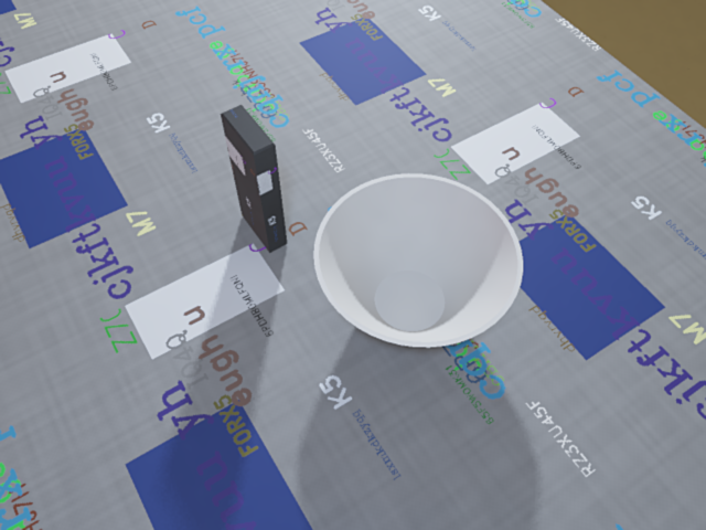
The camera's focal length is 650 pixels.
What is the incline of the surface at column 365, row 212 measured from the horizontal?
59 deg.
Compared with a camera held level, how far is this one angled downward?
57 deg.
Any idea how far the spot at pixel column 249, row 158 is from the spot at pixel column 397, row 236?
8.1 cm.
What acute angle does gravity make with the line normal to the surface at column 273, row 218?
90 deg.
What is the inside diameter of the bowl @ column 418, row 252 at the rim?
8.4 cm.
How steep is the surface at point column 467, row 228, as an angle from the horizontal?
58 deg.
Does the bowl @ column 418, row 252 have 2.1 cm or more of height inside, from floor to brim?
Yes.
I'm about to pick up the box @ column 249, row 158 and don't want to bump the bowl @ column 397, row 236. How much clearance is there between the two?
2.4 cm.
